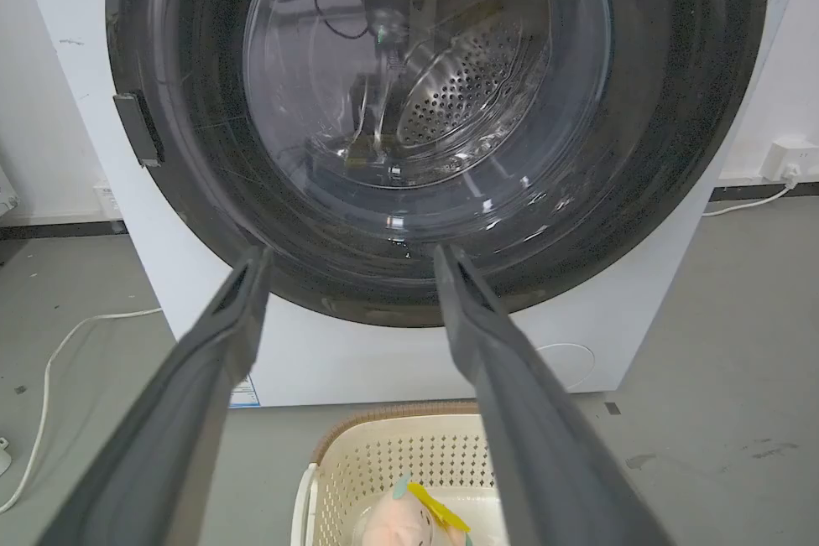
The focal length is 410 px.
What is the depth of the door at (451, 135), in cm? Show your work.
Real size ≈ 48.2 cm
Opposite edges: (127, 135), (725, 135)
Size in pixels = 725 − 127 = 598 px
Depth = focal length × real size ÷ size in pixels = 410 × 48.2 ÷ 598 = 33.0 cm
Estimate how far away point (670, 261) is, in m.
0.45
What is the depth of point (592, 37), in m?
0.34
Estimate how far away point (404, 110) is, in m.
0.40
